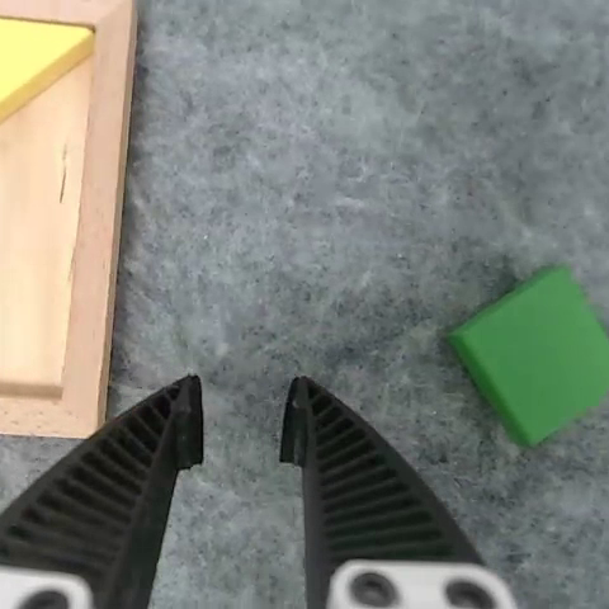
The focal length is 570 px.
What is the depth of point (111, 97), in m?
0.159
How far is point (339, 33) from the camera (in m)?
0.173
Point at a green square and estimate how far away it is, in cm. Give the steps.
Pixel: (537, 353)
Endpoints: (501, 298), (579, 416)
Size in pixels = sqrt((579 - 501)^2 + (416 - 298)^2) = 141 px
Real size: about 3.8 cm
Distance from the camera = focal length * real size / size in pixels = 570 * 3.8 / 141 = 15.4 cm
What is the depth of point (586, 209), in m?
0.171
